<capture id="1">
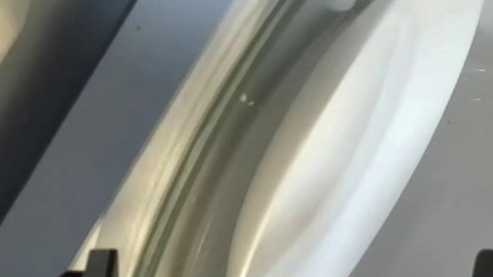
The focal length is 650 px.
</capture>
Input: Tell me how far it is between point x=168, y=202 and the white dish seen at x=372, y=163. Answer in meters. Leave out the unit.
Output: 0.163
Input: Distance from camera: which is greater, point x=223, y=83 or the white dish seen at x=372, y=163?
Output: white dish seen at x=372, y=163
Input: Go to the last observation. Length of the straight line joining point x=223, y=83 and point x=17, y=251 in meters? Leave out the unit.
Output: 0.074
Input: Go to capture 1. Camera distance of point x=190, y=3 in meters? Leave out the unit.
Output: 0.179
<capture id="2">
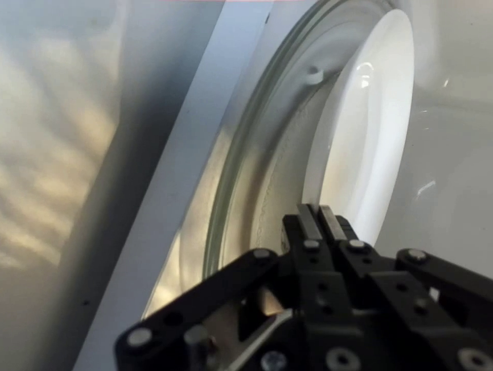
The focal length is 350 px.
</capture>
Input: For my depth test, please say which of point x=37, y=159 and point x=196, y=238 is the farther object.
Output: point x=196, y=238
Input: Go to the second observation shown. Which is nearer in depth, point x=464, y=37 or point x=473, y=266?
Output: point x=464, y=37
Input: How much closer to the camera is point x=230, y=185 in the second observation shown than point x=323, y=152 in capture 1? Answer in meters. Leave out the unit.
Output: 0.128
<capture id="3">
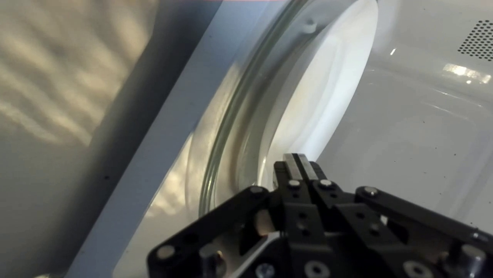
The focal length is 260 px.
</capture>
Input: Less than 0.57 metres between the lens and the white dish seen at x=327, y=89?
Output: Yes.
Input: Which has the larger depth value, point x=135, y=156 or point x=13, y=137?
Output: point x=135, y=156
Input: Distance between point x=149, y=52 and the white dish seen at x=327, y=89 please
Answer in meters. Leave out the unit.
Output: 0.186
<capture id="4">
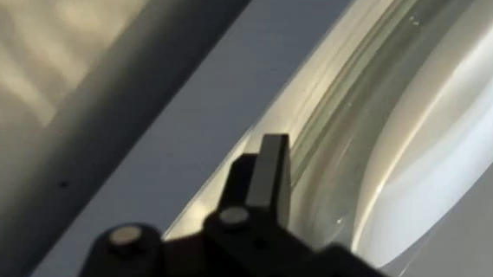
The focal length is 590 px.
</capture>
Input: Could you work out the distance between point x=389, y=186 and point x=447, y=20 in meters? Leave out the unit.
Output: 0.102
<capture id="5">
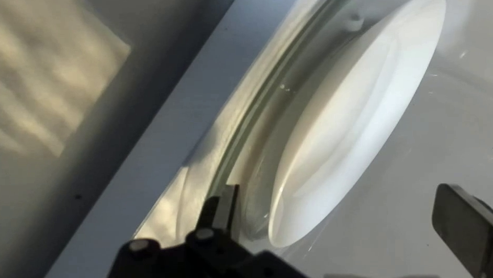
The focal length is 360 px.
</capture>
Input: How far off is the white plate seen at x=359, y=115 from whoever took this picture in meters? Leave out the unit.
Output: 0.280
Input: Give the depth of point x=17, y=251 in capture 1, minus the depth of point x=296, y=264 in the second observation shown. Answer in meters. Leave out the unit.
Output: 0.058
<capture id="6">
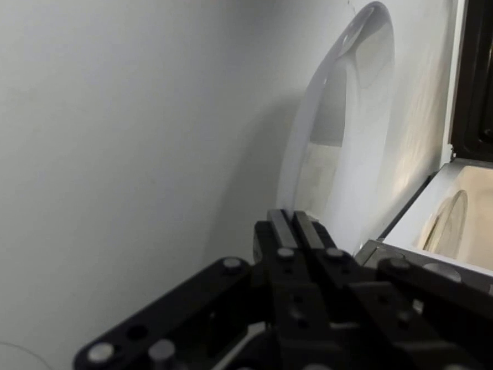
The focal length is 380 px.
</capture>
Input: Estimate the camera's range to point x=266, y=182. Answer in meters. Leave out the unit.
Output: 0.243
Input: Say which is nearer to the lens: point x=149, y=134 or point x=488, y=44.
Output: point x=149, y=134
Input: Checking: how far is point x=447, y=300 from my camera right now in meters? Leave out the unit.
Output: 0.109
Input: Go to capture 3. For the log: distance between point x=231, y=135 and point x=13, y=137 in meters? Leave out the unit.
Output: 0.104
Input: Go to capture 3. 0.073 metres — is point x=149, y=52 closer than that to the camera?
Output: No.
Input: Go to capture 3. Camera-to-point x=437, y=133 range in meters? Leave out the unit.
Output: 0.328
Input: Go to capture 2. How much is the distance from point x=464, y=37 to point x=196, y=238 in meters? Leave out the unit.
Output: 0.254
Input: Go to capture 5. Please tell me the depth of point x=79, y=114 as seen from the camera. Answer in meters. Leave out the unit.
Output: 0.152
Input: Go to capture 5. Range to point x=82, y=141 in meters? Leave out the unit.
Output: 0.160
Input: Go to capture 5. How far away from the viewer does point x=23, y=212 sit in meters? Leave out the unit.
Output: 0.156
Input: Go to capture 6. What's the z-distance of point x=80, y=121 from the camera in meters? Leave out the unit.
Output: 0.132
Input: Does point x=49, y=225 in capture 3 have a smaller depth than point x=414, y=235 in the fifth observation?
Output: Yes.
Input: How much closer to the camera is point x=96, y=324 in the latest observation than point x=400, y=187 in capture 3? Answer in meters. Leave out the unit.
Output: 0.181
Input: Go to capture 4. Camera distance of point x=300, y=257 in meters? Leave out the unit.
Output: 0.102
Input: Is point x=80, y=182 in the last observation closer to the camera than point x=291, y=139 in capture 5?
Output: Yes.
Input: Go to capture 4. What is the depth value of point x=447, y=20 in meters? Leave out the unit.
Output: 0.187
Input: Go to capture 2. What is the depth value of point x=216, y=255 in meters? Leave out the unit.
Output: 0.166
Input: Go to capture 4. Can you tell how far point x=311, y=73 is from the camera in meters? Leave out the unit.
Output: 0.168
